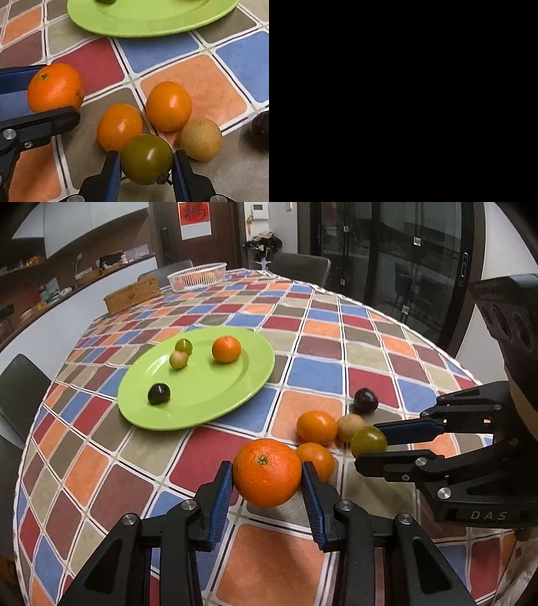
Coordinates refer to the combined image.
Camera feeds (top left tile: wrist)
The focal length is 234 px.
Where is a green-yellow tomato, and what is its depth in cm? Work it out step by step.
Position in the image: (146, 162)
Edges: (145, 133), (148, 185)
Apparent span = √((148 - 145)² + (185 - 133)²) = 52 px
Physical span ≈ 2.7 cm
Depth = focal length · physical span / apparent span = 234 · 2.7 / 52 = 12.2 cm
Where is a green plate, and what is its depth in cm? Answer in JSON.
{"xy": [142, 15], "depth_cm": 25.1}
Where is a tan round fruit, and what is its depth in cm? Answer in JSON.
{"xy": [201, 138], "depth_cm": 13.7}
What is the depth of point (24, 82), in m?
0.15
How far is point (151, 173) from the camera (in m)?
0.11
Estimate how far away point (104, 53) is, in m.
0.23
